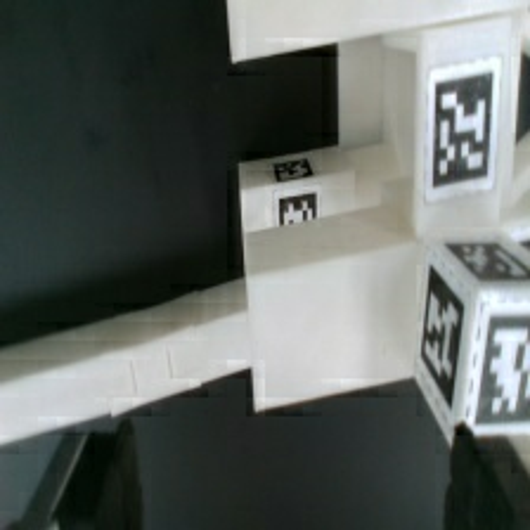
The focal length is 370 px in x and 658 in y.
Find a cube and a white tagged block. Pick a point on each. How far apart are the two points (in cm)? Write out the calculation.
Cube: pixel (474, 344), depth ≈ 11.3 cm
White tagged block: pixel (315, 185), depth ≈ 20.5 cm
Gap in the image plane ≈ 5.2 cm
Depth gap = 20.5 − 11.3 = 9.2 cm
Distance = √(gap in the image plane² + depth gap²) = √(5.2² + 9.2²) = 10.6 cm
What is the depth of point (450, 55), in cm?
12.6
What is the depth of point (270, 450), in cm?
26.2
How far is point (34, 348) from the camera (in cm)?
22.0
